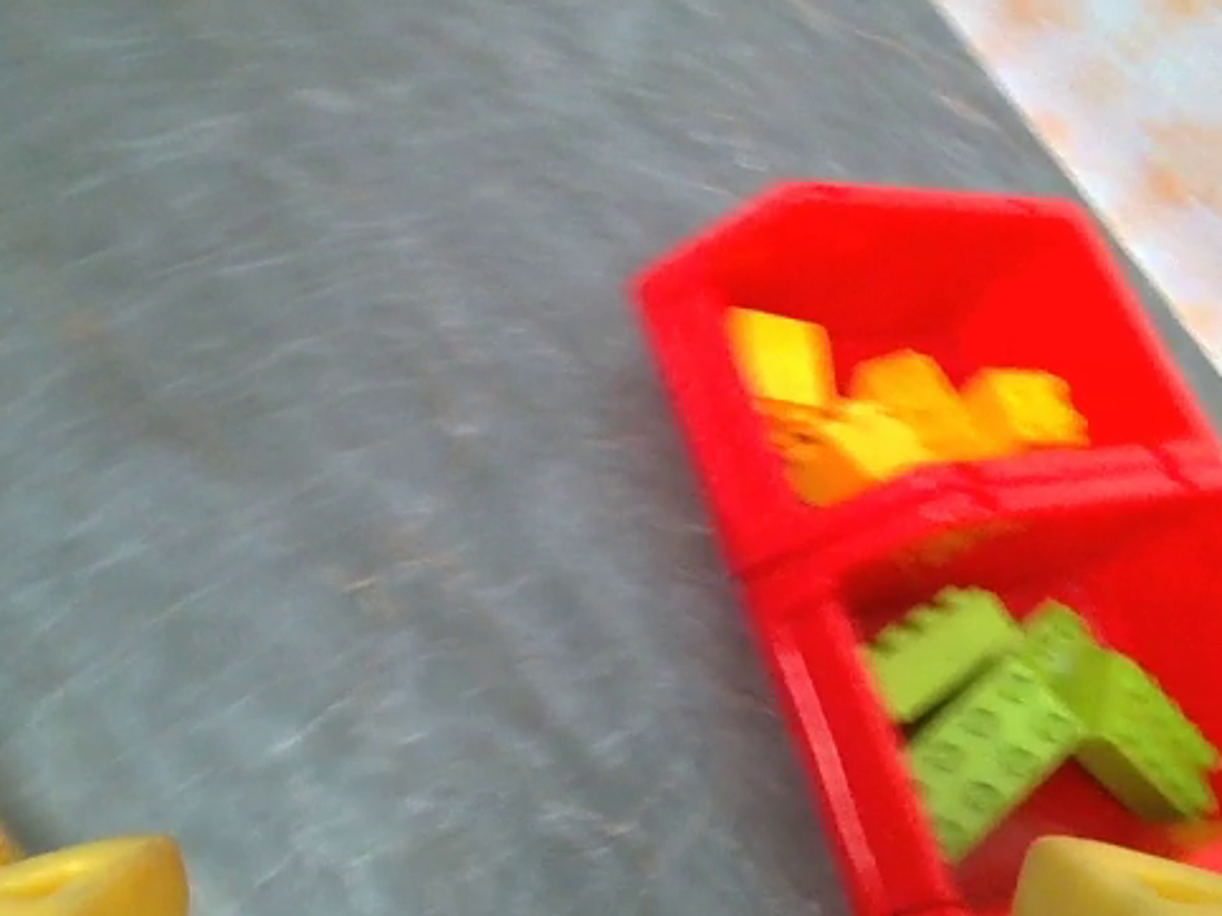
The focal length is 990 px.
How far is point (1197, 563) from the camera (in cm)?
34.6
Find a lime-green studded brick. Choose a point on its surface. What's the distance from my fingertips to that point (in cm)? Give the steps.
Where the fingertips would meet: pixel (606, 884), depth ≈ 9.3 cm
Lime-green studded brick: pixel (1005, 735), depth ≈ 30.6 cm
Ahead = object depth − fingertip depth = 30.6 − 9.3 = 21.3 cm
Right of the fingertips ≈ 12.5 cm
Down from the fingertips ≈ 3.4 cm
Straight-line distance = √(ahead² + right² + down²) = √(21.3² + 12.5² + 3.4²) = 24.9 cm
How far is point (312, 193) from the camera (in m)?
0.365
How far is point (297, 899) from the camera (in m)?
0.253
